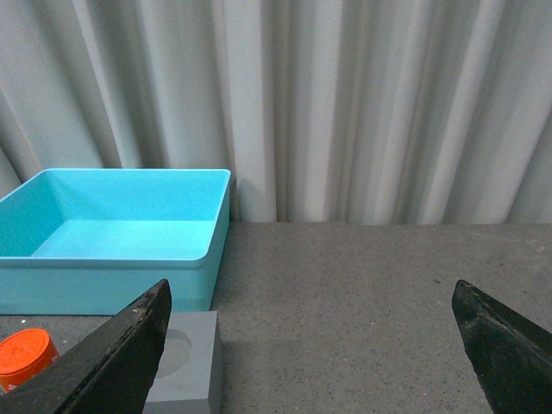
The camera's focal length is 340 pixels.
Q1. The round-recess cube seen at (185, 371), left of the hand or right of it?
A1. left

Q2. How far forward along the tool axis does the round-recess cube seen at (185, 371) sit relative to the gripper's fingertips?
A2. 10.1 centimetres

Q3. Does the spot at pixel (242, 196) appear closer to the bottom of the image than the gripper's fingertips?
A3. no

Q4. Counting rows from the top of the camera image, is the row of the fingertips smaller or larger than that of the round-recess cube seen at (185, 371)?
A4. smaller

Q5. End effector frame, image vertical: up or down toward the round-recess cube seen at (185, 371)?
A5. down

